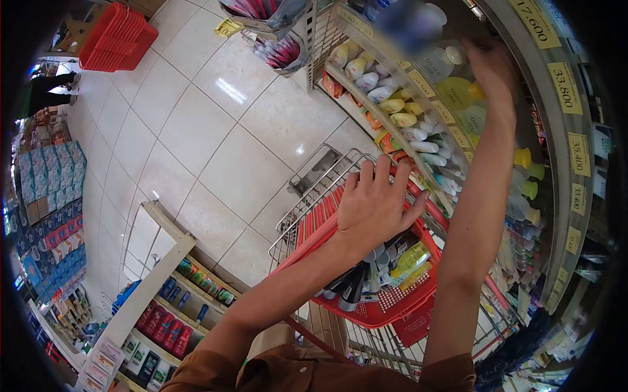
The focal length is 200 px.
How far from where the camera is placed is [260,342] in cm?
43.4

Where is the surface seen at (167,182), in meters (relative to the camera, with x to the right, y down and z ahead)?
(-0.815, -0.087, 0.900)

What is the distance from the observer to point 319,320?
60.4cm

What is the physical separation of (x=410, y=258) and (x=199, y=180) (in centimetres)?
99.1

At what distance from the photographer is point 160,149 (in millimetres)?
840

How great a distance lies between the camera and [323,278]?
253mm

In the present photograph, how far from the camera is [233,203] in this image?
97.6 centimetres

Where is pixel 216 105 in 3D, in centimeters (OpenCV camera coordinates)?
(-47.7, -45.4, 82.2)

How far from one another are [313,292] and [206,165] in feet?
2.938

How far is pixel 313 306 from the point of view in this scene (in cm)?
65.5

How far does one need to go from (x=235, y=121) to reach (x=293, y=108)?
0.928 ft

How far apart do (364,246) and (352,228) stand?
0.028 m

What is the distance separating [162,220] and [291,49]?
106.5cm

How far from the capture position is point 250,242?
105.1 cm

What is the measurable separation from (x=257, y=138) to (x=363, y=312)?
837mm

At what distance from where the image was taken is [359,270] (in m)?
0.370

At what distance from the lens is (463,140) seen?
0.280 meters

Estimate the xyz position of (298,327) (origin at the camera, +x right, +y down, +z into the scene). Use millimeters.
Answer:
(-28, 240, 317)
